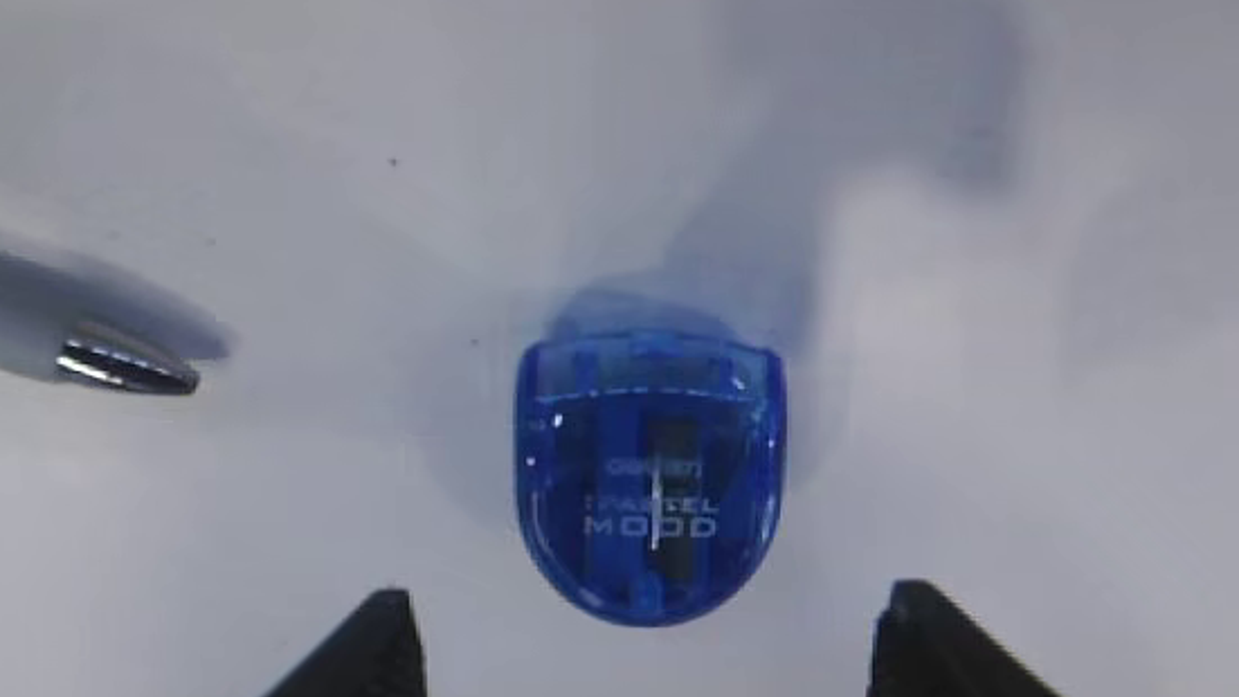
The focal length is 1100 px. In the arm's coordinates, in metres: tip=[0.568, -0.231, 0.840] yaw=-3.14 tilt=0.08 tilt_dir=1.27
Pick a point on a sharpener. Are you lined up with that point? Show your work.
Sharpener: pixel (655, 480)
Spot straight below the gripper: (643, 486)
Gap right in the image ≈ 0.002 m
Gap up in the image ≈ 0.000 m
Image right, in the arm's axes = (cos(yaw), sin(yaw)) = (cos(-3.14), sin(-3.14)) = (-1.000, -0.002)
Image up, in the arm's axes = (-sin(yaw), cos(yaw)) = (0.002, -1.000)
Move = gap right × image right + gap up × image up = 0.002 × (-1.000, -0.002) + 0.000 × (0.002, -1.000) = (-0.002, 0.000) m
Goal = tip + move = (0.568, -0.231) + (-0.002, 0.000) = (0.566, -0.231) m
Length of the move = √((-0.002)² + 0.000²) = 0.002 m
Lined up (within 0.02 m)? 0.002 < 0.02, so yes
